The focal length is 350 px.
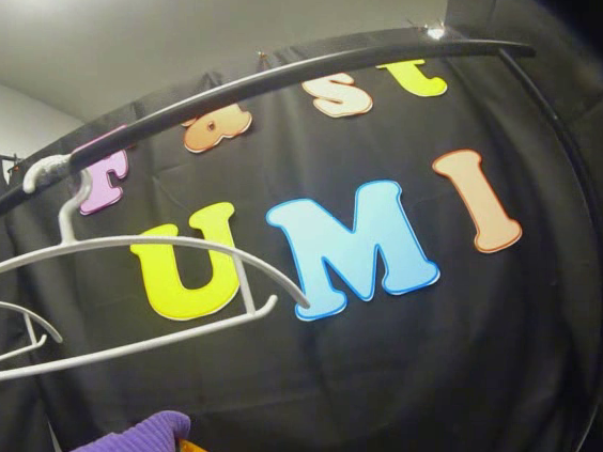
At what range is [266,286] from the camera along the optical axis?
750 mm

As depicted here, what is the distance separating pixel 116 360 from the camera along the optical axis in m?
0.71

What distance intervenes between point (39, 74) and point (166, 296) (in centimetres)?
231.8

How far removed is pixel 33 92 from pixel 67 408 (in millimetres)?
2608

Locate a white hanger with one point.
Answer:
(76, 305)

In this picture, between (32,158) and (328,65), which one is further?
(32,158)

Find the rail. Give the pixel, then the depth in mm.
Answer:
(248, 90), 226 mm

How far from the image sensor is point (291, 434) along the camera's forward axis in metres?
0.61

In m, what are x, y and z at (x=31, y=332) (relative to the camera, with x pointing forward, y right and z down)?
(0.750, -0.795, 0.355)

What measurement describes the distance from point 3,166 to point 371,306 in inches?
62.34

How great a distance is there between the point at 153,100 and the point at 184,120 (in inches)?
40.24

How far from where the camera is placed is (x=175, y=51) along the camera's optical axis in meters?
2.06

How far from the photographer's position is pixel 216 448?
59.7cm

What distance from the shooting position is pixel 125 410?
64.7cm

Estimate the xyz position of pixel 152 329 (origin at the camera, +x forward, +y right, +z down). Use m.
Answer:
(0.751, -0.359, 0.290)

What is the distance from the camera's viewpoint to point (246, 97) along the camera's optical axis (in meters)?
0.23

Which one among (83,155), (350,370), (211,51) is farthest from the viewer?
(211,51)

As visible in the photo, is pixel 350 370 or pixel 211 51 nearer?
pixel 350 370

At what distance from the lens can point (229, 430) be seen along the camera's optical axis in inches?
24.27
